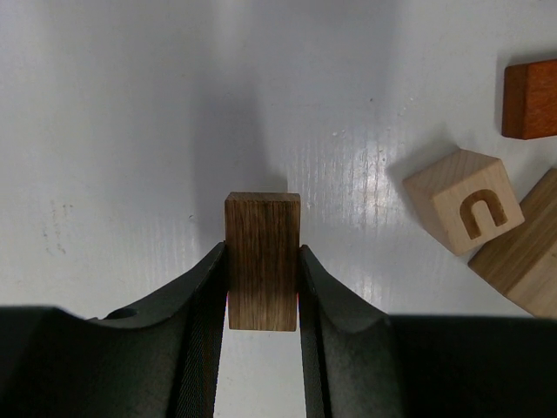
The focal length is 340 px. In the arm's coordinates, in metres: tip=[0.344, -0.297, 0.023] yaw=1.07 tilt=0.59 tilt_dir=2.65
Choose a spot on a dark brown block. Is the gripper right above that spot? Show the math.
Dark brown block: at (262, 228)
Spot straight below the gripper: (263, 251)
Gap right in the image ≈ 0.000 m
Gap up in the image ≈ 0.015 m
Image right, in the arm's axes = (cos(yaw), sin(yaw)) = (cos(1.07), sin(1.07)) = (0.480, 0.877)
Image up, in the arm's axes = (-sin(yaw), cos(yaw)) = (-0.877, 0.480)
Move = gap right * image right + gap up * image up = 0.000 * (0.480, 0.877) + 0.015 * (-0.877, 0.480) = (-0.013, 0.007) m
New position = tip + move = (0.344, -0.297) + (-0.013, 0.007) = (0.331, -0.290) m
Distance to move = sqrt((-0.013)^2 + 0.007^2) = 0.015 m
Lined up (within 0.02 m)? 0.015 < 0.02, so yes
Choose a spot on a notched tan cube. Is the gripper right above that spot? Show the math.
Notched tan cube: at (463, 212)
Spot straight below the gripper: (263, 251)
Gap right in the image ≈ 0.078 m
Gap up in the image ≈ 0.023 m
Image right, in the arm's axes = (cos(yaw), sin(yaw)) = (cos(1.07), sin(1.07)) = (0.480, 0.877)
Image up, in the arm's axes = (-sin(yaw), cos(yaw)) = (-0.877, 0.480)
Move = gap right * image right + gap up * image up = 0.078 * (0.480, 0.877) + 0.023 * (-0.877, 0.480) = (0.017, 0.079) m
New position = tip + move = (0.344, -0.297) + (0.017, 0.079) = (0.361, -0.218) m
Distance to move = sqrt(0.017^2 + 0.079^2) = 0.081 m
Lined up (within 0.02 m)? 0.081 >= 0.02, so no
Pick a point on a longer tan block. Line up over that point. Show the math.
Longer tan block: at (522, 261)
Spot straight below the gripper: (263, 251)
Gap right in the image ≈ 0.111 m
Gap up in the image ≈ 0.000 m
Image right, in the arm's axes = (cos(yaw), sin(yaw)) = (cos(1.07), sin(1.07)) = (0.480, 0.877)
Image up, in the arm's axes = (-sin(yaw), cos(yaw)) = (-0.877, 0.480)
Move = gap right * image right + gap up * image up = 0.111 * (0.480, 0.877) + 0.000 * (-0.877, 0.480) = (0.053, 0.097) m
New position = tip + move = (0.344, -0.297) + (0.053, 0.097) = (0.397, -0.200) m
Distance to move = sqrt(0.053^2 + 0.097^2) = 0.111 m
Lined up before the move (within 0.02 m)? 0.111 >= 0.02, so no
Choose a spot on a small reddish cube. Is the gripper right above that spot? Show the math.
Small reddish cube: at (531, 98)
Spot straight below the gripper: (263, 251)
Gap right in the image ≈ 0.105 m
Gap up in the image ≈ 0.066 m
Image right, in the arm's axes = (cos(yaw), sin(yaw)) = (cos(1.07), sin(1.07)) = (0.480, 0.877)
Image up, in the arm's axes = (-sin(yaw), cos(yaw)) = (-0.877, 0.480)
Move = gap right * image right + gap up * image up = 0.105 * (0.480, 0.877) + 0.066 * (-0.877, 0.480) = (-0.007, 0.124) m
New position = tip + move = (0.344, -0.297) + (-0.007, 0.124) = (0.337, -0.173) m
Distance to move = sqrt((-0.007)^2 + 0.124^2) = 0.124 m
Lined up (within 0.02 m)? 0.124 >= 0.02, so no
